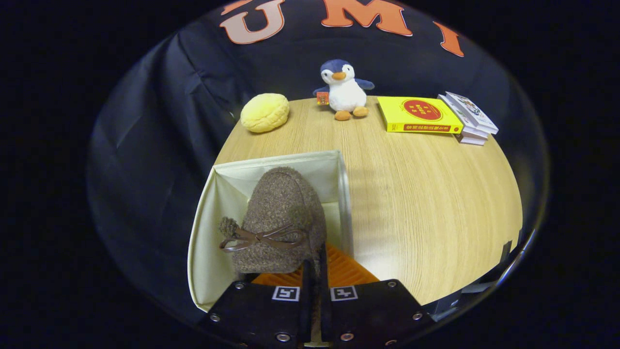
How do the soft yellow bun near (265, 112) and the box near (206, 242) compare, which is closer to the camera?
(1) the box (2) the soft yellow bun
1
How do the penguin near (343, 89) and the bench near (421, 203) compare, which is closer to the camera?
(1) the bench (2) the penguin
1
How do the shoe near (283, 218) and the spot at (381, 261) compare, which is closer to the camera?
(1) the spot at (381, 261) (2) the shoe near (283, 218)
2
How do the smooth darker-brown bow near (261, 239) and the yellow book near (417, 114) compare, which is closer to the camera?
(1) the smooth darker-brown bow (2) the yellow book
1
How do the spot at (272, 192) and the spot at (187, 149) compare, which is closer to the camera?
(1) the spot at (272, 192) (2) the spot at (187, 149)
1
